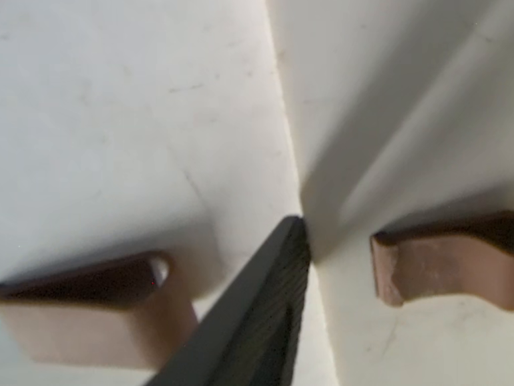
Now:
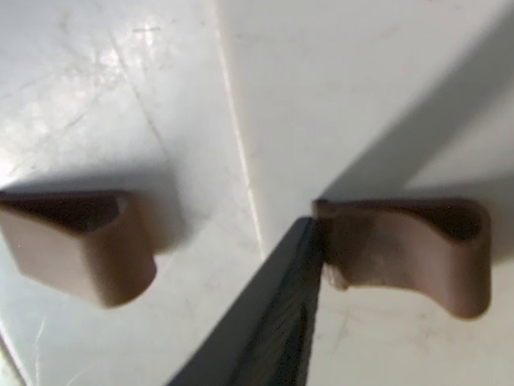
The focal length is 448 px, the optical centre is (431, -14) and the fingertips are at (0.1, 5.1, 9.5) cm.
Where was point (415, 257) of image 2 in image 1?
[468, 268]
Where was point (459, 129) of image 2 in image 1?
[506, 146]
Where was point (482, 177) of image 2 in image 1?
out of view
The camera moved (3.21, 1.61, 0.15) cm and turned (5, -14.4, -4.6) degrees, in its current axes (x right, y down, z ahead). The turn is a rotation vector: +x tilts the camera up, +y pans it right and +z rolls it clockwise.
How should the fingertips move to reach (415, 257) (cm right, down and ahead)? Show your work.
Same point in image 1: (468, 268)
Lens distortion: small
Corrected for the turn = (468, 268) rotated by (-5, 14.4, 4.6) degrees = (565, 349)
Parallax in x = 565 − 415 = 150 px
Pixels from centre = 565 − 431 = 134 px
Depth = (focal length × move right − pixels from centre × move ahead) / parallax = (448 × 3.21 − 134 × 0.15) / 150 = (1438.08 − 20.1) / 150 = 1417.98 / 150 = 9.5 cm
Right of the camera ≈ -0.3 cm
Down from the camera ≈ 5.3 cm
From the fingertips = (right, down, depth) − fingertips = (-0.3, 5.3, 9.5) − (0.1, 5.1, 9.5) = (-0.4, 0.2, 0.0) cm
Would closing now pinch that exact spot? yes
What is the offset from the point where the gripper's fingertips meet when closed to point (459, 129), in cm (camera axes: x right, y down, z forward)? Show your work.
Same point in image 1: (506, 146)
Lens distortion: small
Corrected for the turn = (506, 146) rotated by (-5, 14.4, 4.6) degrees = (618, 217)
Parallax in x = 618 − 459 = 159 px
Pixels from centre = 618 − 431 = 187 px
Depth = (focal length × move right − pixels from centre × move ahead) / parallax = (448 × 3.21 − 187 × 0.15) / 159 = (1438.08 − 28.05) / 159 = 1410.03 / 159 = 8.9 cm
Right of the camera ≈ 0.6 cm
Down from the camera ≈ 2.6 cm
From the fingertips = (right, down, depth) − fingertips = (0.6, 2.6, 8.9) − (0.1, 5.1, 9.5) = (0.5, -2.5, -0.6) cm
Would closing now pinch that exact spot? no
